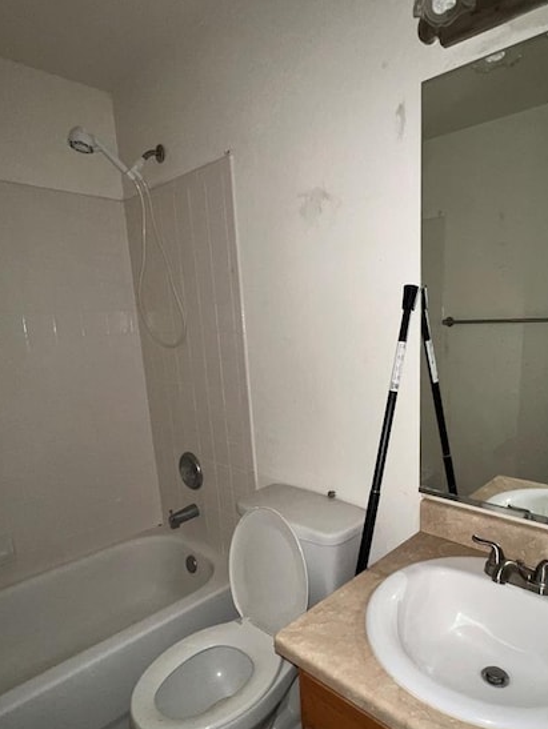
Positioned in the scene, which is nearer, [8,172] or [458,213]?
[458,213]

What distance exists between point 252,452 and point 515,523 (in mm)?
1047

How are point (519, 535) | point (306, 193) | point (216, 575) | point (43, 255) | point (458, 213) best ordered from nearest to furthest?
point (519, 535), point (458, 213), point (306, 193), point (216, 575), point (43, 255)

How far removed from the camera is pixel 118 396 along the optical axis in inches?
89.3

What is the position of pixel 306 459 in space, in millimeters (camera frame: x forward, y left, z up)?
(1490, -127, -351)

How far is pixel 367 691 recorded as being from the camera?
0.61 metres

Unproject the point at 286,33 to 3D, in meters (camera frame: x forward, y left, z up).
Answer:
(1.41, -0.06, 0.96)

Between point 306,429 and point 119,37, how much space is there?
1.61m

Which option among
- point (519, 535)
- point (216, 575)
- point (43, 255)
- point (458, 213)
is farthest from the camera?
point (43, 255)

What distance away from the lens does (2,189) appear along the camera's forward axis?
201 cm

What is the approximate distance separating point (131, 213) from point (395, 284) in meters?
1.56

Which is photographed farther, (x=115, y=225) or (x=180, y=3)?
(x=115, y=225)

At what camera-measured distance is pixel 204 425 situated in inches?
78.1

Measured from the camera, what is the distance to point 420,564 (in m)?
0.90

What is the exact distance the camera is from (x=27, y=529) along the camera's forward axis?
2005 mm

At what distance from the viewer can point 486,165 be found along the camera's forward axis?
103cm

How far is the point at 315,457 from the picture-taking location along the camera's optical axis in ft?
4.77

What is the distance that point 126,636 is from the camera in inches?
56.2

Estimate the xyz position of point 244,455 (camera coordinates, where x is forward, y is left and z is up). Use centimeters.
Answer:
(177, 10, -39)

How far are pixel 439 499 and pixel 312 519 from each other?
401 millimetres

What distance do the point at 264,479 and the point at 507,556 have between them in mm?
974

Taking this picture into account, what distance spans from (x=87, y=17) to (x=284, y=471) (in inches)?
67.6

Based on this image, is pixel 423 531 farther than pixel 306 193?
No
